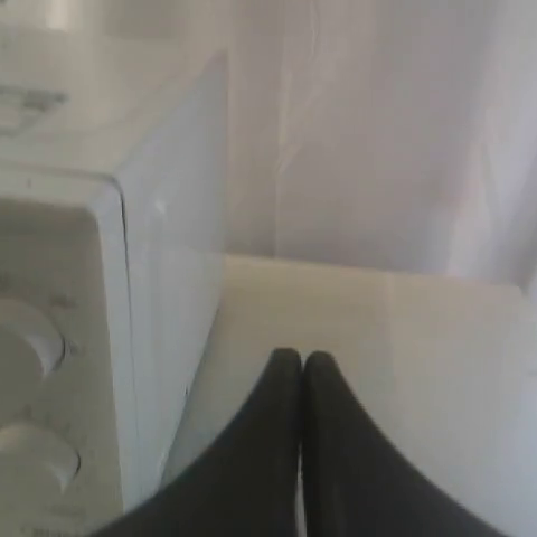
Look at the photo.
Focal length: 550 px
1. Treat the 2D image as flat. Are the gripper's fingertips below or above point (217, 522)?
above
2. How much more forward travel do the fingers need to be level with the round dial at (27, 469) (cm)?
approximately 13.3 centimetres
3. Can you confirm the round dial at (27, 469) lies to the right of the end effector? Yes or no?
no
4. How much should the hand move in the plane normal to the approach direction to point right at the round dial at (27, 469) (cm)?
14.2 centimetres left / 14.0 centimetres down
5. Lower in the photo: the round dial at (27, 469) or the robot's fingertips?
the round dial at (27, 469)
